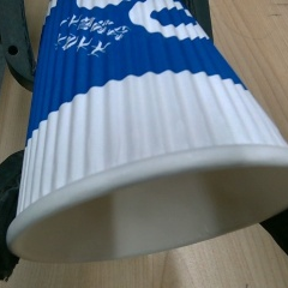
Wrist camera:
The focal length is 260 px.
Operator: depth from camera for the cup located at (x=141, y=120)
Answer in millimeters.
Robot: 42 mm
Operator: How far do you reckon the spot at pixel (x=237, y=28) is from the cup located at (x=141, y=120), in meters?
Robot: 0.299 m
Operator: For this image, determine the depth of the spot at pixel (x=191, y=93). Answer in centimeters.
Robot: 4.7 cm
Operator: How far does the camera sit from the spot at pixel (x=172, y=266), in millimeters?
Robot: 163 mm
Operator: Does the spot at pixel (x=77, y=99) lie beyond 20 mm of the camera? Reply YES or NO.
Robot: YES
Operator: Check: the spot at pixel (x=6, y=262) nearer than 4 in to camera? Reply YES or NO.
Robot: YES
